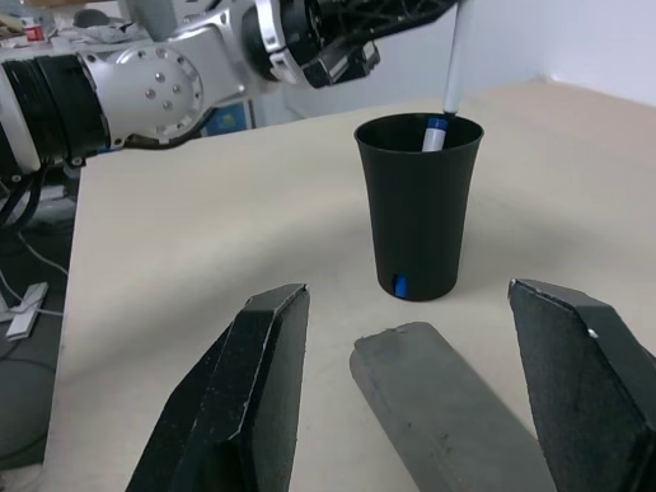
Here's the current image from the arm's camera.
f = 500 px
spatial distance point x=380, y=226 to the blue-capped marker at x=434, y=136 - 0.069 meters
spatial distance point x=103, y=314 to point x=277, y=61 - 0.210 meters
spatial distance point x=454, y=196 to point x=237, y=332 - 0.245 meters
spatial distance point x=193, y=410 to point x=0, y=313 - 1.474 meters
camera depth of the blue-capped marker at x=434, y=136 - 0.325 meters
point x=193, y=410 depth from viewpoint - 0.065 meters
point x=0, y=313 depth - 1.287 meters
